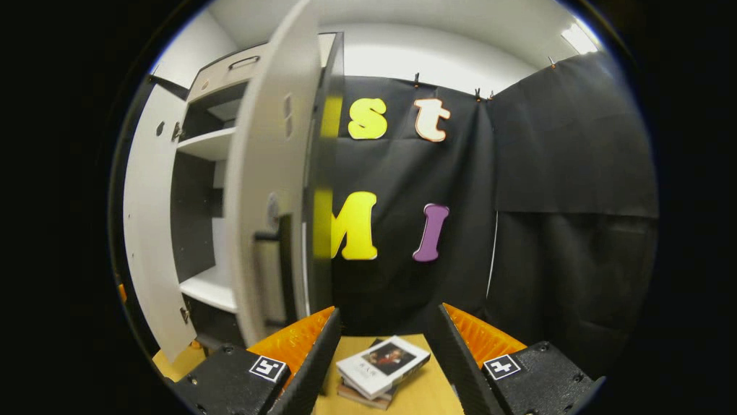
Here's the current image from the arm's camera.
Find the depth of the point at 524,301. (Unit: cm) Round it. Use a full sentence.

From where the picture was taken, the point at 524,301 is about 70 centimeters away.

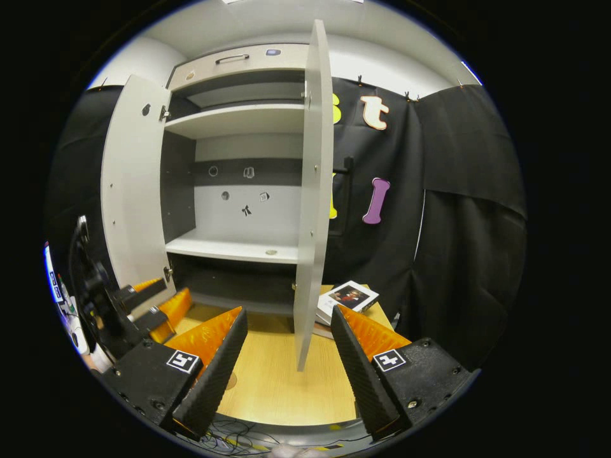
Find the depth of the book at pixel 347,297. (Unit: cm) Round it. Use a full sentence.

From where the picture was taken, the book at pixel 347,297 is about 66 centimeters away.

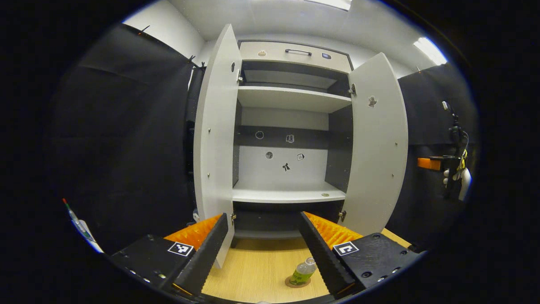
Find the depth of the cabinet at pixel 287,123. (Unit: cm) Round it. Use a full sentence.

From where the picture was taken, the cabinet at pixel 287,123 is about 72 centimeters away.

